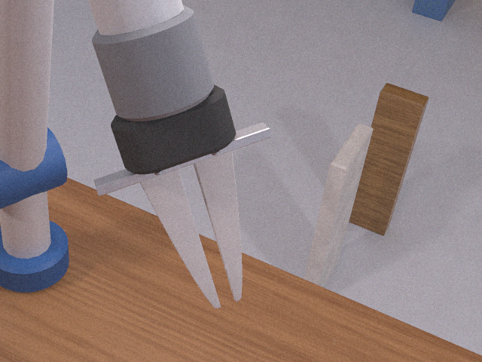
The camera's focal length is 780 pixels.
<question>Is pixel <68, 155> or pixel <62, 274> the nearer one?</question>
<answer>Pixel <62, 274></answer>
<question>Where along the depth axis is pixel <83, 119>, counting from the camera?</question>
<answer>7.6 feet</answer>
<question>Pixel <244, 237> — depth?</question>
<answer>6.6 feet</answer>
